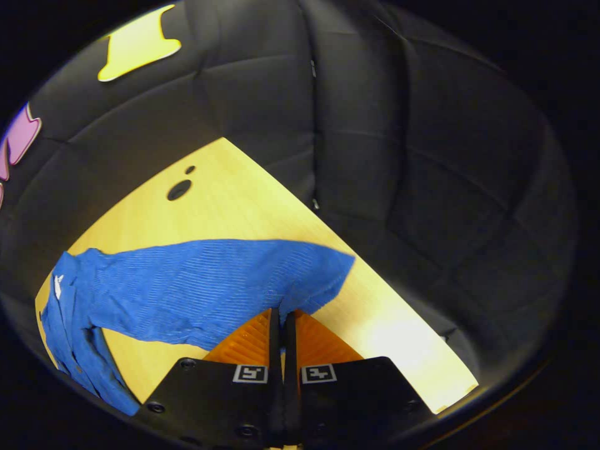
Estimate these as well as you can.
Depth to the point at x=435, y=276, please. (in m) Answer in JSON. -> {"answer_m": 0.62}
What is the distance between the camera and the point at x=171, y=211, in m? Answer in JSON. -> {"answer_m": 0.27}
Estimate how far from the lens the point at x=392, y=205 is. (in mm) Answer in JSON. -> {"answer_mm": 632}
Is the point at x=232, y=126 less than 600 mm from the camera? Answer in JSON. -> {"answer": true}
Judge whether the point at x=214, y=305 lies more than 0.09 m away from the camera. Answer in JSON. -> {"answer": true}
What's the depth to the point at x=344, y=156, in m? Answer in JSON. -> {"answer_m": 0.59}
